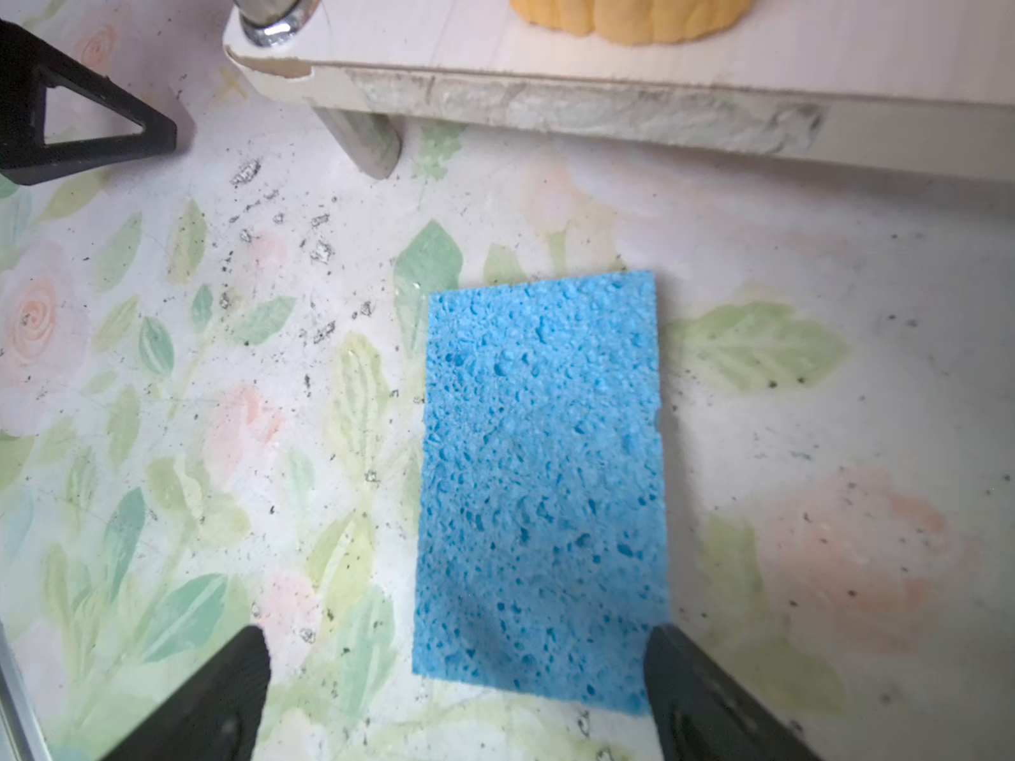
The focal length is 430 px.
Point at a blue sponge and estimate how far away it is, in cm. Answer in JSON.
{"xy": [543, 548], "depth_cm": 13.1}
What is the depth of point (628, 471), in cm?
12.7
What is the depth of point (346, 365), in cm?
18.1
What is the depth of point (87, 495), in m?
0.215
